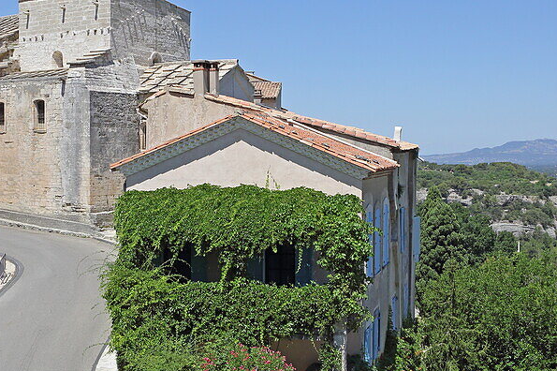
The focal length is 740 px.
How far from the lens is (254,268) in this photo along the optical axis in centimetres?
1794

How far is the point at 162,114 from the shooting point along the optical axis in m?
22.9

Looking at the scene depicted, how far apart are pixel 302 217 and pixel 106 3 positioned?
24.6m

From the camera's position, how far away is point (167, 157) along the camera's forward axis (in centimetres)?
1891

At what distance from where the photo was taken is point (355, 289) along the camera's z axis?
17.1 m

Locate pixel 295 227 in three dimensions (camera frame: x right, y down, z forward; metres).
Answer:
(0.37, 0.93, 16.93)

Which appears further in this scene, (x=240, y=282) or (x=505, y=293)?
(x=505, y=293)

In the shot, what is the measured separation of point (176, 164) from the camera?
18.9 metres

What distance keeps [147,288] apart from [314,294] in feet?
13.0

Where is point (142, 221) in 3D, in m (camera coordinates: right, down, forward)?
(-3.31, 0.87, 18.05)

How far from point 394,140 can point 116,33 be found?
67.4 feet

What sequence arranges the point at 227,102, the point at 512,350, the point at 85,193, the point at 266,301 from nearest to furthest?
the point at 266,301 < the point at 227,102 < the point at 512,350 < the point at 85,193

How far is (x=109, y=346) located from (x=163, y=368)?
4.81m

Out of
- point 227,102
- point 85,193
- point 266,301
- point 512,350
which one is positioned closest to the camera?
point 266,301

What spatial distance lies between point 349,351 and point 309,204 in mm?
3907

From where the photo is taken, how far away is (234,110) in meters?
21.2

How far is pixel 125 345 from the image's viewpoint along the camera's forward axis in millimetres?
17898

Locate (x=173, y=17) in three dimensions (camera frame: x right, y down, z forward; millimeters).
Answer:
(-5981, -9575, 41495)

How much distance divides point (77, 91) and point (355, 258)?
2283 cm

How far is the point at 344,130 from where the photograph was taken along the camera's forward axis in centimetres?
2055

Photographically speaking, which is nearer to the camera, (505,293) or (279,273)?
(279,273)

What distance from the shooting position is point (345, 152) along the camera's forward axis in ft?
59.0

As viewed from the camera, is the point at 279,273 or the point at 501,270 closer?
the point at 279,273
